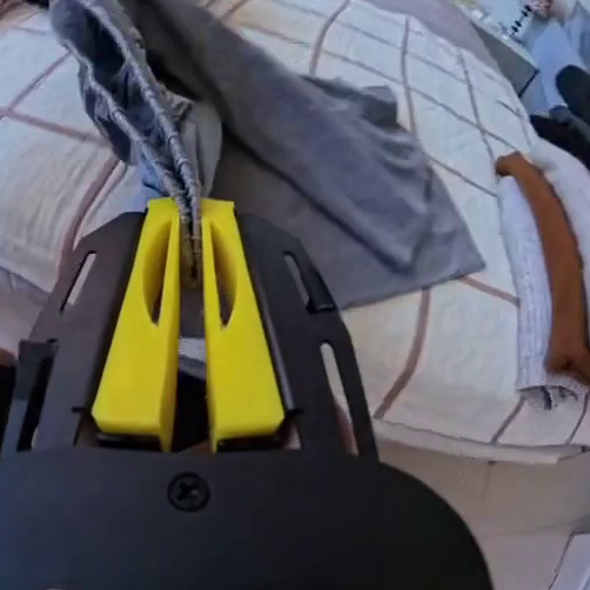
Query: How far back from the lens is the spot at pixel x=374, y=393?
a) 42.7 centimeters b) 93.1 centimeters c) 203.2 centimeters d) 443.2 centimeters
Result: a
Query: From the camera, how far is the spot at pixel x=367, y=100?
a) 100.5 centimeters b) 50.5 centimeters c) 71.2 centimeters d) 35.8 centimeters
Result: b
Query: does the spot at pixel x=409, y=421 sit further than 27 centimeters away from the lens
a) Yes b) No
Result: a
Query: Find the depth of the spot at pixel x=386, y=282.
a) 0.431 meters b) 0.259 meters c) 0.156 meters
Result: a
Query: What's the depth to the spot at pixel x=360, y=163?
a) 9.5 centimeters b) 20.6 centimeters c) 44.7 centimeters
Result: c
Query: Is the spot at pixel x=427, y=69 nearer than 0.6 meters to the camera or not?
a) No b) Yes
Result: a
